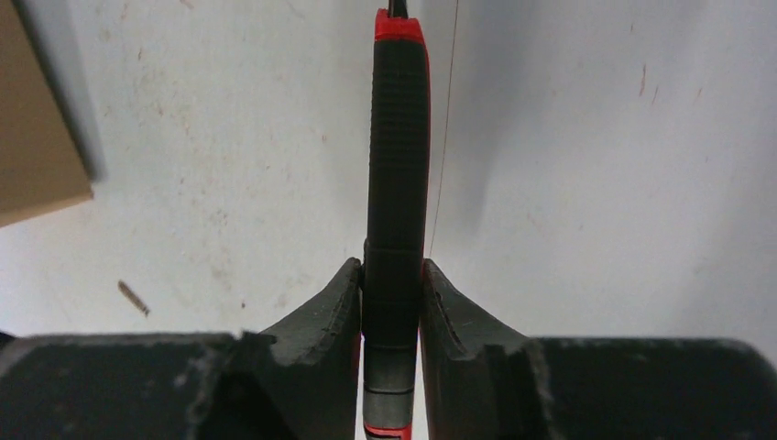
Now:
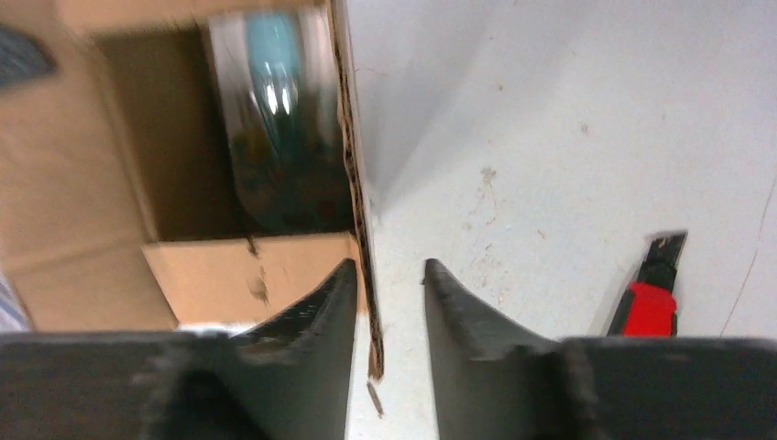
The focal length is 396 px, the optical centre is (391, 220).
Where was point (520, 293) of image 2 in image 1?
[203, 107]
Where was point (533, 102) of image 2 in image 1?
out of view
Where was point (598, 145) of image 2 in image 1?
out of view
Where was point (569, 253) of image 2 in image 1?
[230, 18]
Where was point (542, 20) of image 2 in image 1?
out of view
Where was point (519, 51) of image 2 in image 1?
out of view
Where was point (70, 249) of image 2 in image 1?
out of view
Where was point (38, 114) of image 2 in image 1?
out of view
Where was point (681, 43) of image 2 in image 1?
out of view
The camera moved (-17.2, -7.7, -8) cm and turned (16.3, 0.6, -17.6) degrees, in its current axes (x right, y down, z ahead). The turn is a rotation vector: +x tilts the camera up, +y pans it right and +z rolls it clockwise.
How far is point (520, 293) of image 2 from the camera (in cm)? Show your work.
In image 1: (203, 107)
Lens distortion: small
Without the rotation = (203, 107) rotated by (-16.3, -0.6, 17.6) degrees = (233, 172)
Shift in x = 233 - 520 = -287 px
Pixels from centre = 233 - 391 = -158 px
Depth = (focal length · move right - pixels from centre · move ahead) / shift = (396 · (-17.2) - (-158) · (-8)) / (-287) = (-6811.2 - 1264) / (-287) = -8075.2 / (-287) = 28.1 cm
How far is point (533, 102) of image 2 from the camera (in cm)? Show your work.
In image 1: out of view, so can't triangulate
Depth ≈ 28.0 cm
